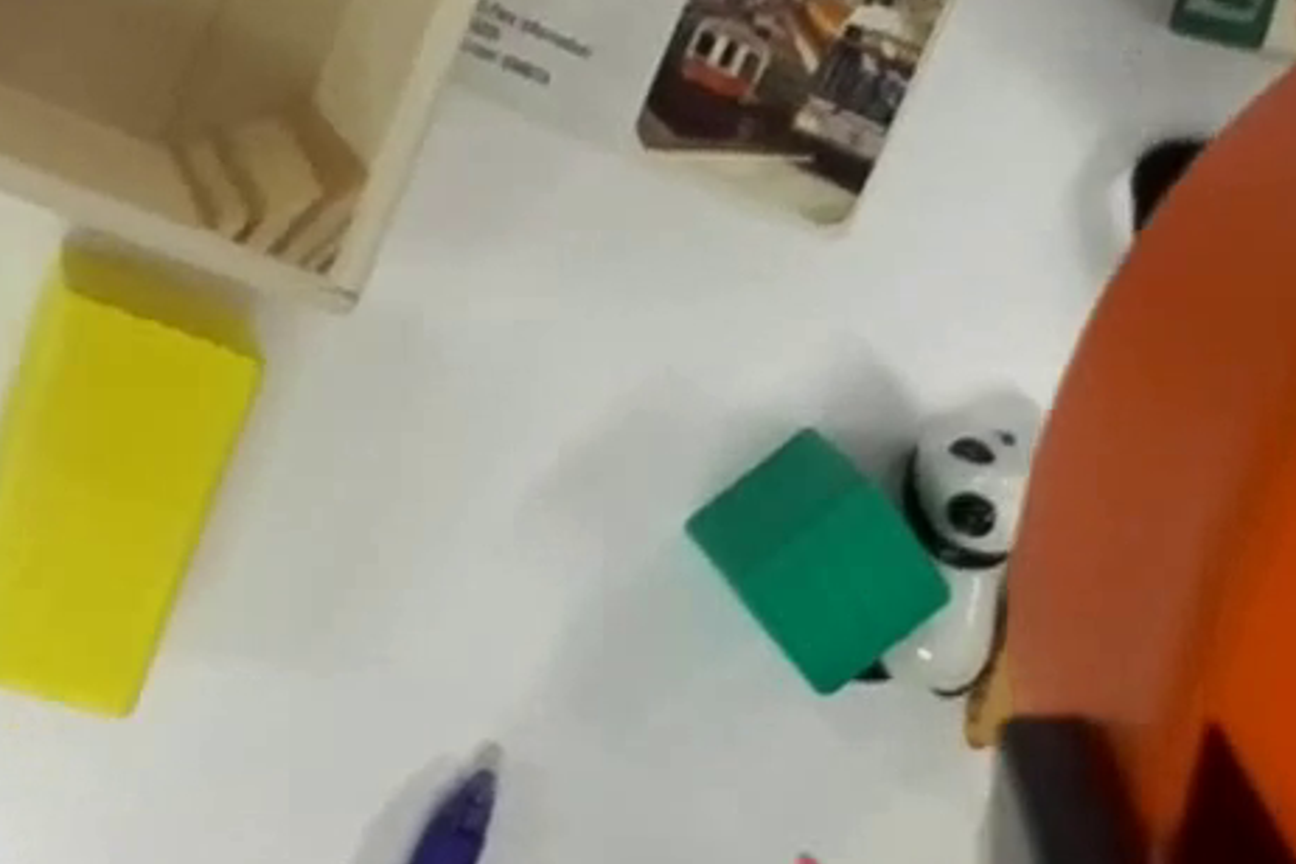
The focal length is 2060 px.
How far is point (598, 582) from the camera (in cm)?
35.9
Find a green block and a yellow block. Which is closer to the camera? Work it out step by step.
Green block: at (806, 542), depth ≈ 34.0 cm
Yellow block: at (133, 374), depth ≈ 29.0 cm
Comparison: 29.0 < 34.0
Closer: yellow block
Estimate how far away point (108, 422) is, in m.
0.29
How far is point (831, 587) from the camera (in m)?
0.34
